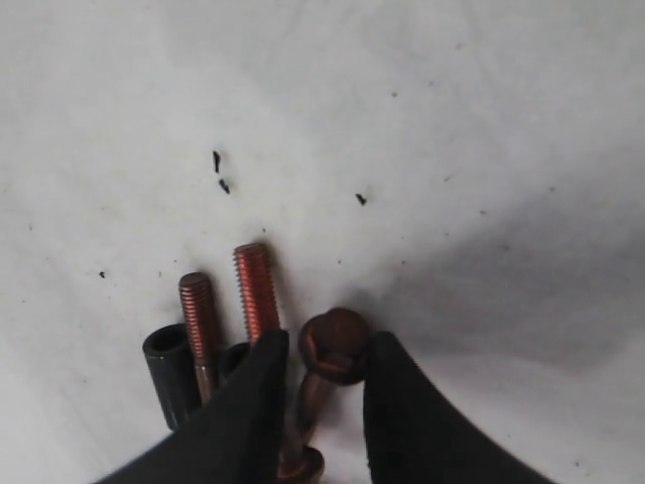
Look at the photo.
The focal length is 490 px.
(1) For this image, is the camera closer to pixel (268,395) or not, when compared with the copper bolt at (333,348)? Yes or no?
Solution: Yes.
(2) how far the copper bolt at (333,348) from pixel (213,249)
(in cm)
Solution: 5.2 cm.
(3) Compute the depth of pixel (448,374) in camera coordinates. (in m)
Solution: 0.121 m.
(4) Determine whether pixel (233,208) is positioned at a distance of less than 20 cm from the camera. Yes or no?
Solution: Yes.
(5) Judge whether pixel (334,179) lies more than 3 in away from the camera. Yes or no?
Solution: Yes.
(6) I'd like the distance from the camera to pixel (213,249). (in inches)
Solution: 5.9 in.
